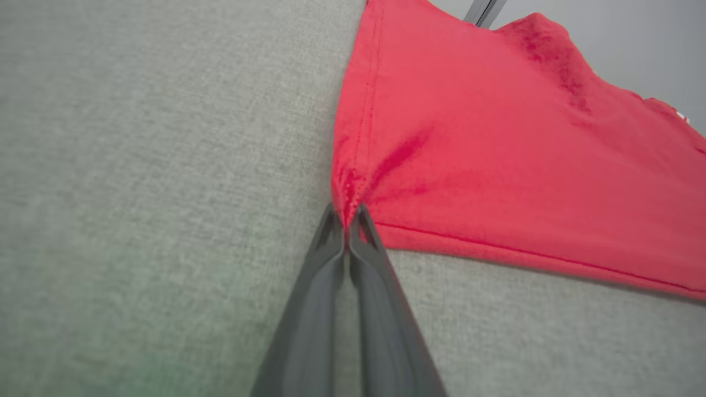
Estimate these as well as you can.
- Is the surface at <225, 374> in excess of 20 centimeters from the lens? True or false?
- False.
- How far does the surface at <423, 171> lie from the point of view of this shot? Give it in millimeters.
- 125 millimeters.
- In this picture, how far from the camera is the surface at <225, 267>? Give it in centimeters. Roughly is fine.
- 9 centimeters.
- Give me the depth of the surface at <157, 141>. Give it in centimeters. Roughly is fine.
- 10 centimeters.
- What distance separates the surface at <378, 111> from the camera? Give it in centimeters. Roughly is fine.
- 14 centimeters.
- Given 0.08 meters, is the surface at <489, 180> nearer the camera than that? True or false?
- False.
